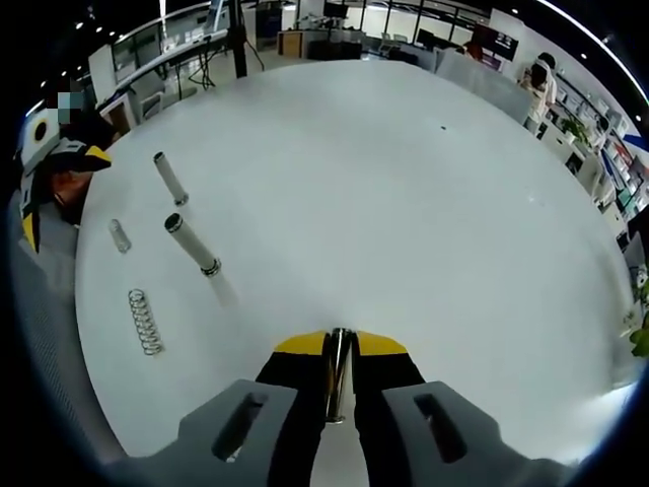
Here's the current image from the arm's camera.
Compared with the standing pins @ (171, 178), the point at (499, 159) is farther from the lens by 131 mm.
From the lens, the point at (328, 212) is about 176 mm away.
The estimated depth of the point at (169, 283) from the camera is 129 mm.
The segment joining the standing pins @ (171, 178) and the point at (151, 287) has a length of 96 mm.
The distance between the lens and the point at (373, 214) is 178 mm.
